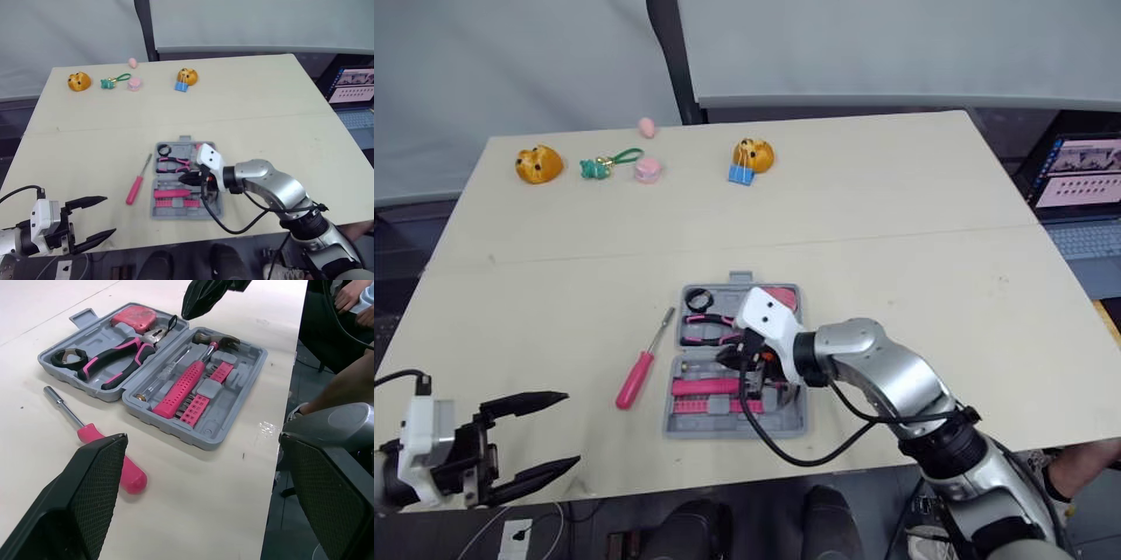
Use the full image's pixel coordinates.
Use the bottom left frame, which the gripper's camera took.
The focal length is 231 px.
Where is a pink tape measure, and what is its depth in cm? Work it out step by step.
Location: (136, 317)
Edge pixels: (117, 313), (153, 324)
Span in pixels = √((153 − 117)² + (324 − 313)²) = 38 px
True span ≈ 6.1 cm
Distance = focal length × true span ÷ span in pixels = 231 × 6.1 ÷ 38 = 37.1 cm
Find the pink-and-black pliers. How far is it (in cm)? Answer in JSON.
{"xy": [105, 356], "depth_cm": 28.5}
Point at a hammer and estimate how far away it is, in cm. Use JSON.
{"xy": [187, 382], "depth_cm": 26.3}
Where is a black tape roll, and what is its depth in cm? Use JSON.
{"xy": [67, 356], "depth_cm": 29.5}
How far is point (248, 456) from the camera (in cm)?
23.0
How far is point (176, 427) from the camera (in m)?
0.22
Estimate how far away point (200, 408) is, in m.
0.24
